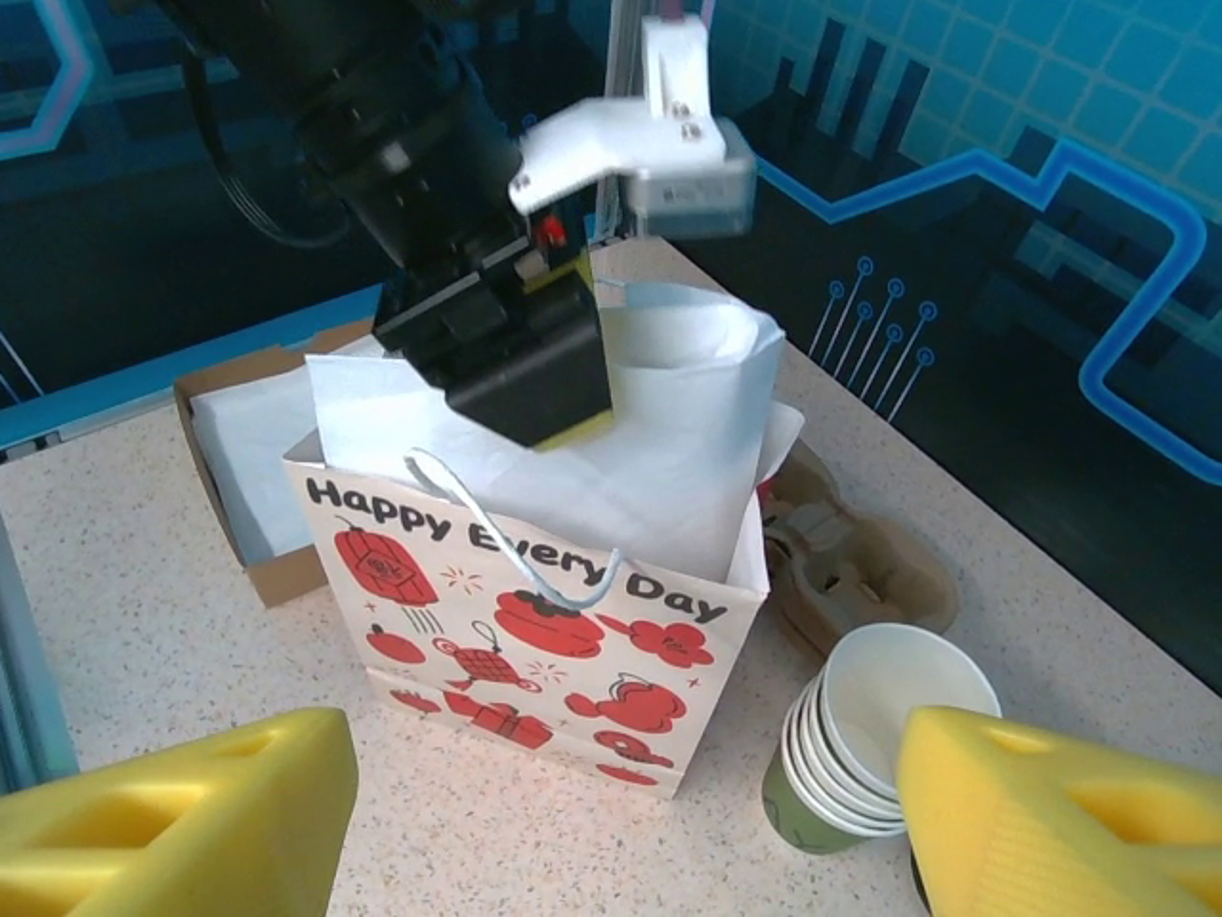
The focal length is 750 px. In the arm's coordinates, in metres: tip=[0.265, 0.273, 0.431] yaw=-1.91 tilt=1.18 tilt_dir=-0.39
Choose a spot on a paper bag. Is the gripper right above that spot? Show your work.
Paper bag: pixel (608, 688)
Going straight down, the gripper lands: below the picture
Offset right in the picture ≈ 0.023 m
Offset up in the picture ≈ 0.131 m
Picture right, in the arm's axes = (cos(yaw), sin(yaw)) = (cos(-1.91), sin(-1.91)) = (-0.333, -0.943)
Picture up, in the arm's axes = (-sin(yaw), cos(yaw)) = (0.943, -0.333)
Move = offset right × picture right + offset up × picture up = 0.023 × (-0.333, -0.943) + 0.131 × (0.943, -0.333) = (0.116, -0.065) m
Target = tip + move = (0.265, 0.273) + (0.116, -0.065) = (0.381, 0.208) m
Length of the move = √(0.116² + (-0.065)²) = 0.133 m
Lined up (within 0.02 m)? 0.133 ≥ 0.02, so no
